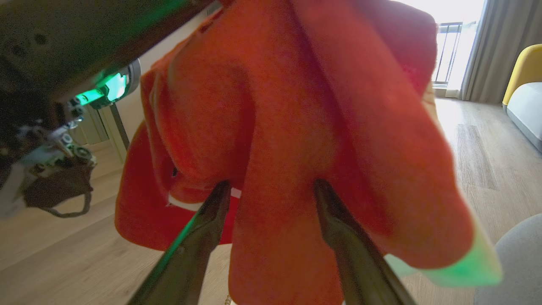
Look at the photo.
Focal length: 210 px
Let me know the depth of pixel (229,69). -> 0.086 m
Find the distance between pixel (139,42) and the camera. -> 0.078 m
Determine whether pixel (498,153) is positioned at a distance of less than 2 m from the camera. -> yes
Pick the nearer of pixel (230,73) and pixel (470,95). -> pixel (230,73)
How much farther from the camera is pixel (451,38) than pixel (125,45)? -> 2.474 m
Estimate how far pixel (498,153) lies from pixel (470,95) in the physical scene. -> 1.811 m
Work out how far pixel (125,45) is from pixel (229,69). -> 0.038 m
